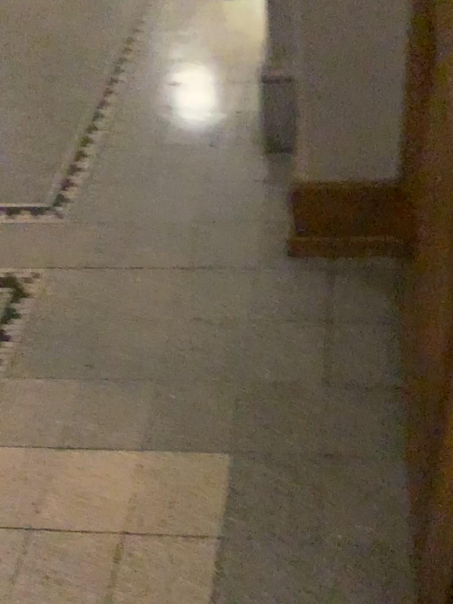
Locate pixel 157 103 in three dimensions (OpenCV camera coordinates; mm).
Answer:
(-252, -732, 2695)

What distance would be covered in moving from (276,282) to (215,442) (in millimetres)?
528

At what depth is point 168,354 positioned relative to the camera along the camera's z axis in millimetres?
1810

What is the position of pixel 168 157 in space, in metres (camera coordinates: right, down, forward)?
(-0.19, -0.48, 2.43)

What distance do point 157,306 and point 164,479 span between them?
54 cm

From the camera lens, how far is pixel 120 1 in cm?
339

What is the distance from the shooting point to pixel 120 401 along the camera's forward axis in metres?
1.72

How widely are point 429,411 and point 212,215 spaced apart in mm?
1214

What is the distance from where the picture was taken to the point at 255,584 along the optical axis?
1.36 meters

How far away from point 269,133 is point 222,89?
1.74 feet

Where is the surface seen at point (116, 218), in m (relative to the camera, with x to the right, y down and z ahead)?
(-0.33, -0.25, 2.22)

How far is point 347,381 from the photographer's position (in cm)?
168

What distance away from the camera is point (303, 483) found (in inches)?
59.1

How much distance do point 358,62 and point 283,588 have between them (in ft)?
3.75

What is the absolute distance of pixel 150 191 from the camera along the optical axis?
2304mm

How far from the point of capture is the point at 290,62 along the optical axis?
1.98m

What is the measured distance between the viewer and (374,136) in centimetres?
177

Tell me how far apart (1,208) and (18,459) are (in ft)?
3.26
